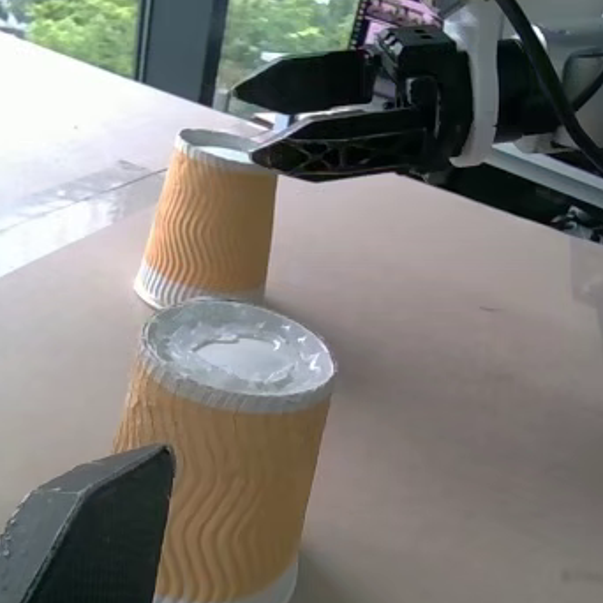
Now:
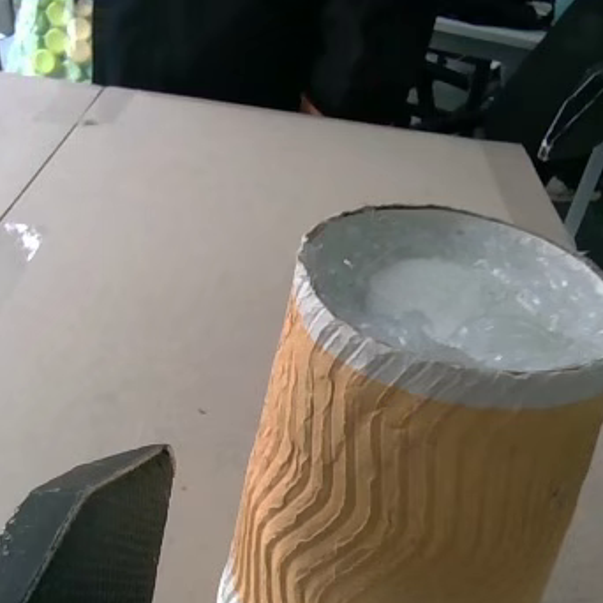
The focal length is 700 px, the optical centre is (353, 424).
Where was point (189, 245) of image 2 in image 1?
[294, 218]
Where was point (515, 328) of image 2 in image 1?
moved
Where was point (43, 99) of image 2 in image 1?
[221, 124]
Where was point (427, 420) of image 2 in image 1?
moved
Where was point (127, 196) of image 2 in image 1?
hidden
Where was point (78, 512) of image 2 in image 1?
on the gripper
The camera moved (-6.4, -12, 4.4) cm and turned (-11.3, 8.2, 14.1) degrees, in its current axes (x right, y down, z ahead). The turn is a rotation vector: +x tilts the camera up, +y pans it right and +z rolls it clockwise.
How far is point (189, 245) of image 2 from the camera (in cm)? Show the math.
Match in image 1: (294, 218)
Lens distortion: small
Corrected for the turn = (294, 218) rotated by (11.3, -8.2, -14.1) degrees = (110, 86)
Parallax in y = 86 - 245 = -159 px
Pixels from centre = 86 - 424 = -338 px
Depth = (focal length · move down - pixels from centre · move ahead) / parallax = (700 · (-12) - (-338) · 4.4) / (-159) = (-8400 - (-1487.2)) / (-159) = -6912.8 / (-159) = 43.5 cm
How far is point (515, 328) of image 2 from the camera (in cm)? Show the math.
Match in image 1: it moved, so can't triangulate
Estimated depth ≈ 11.4 cm
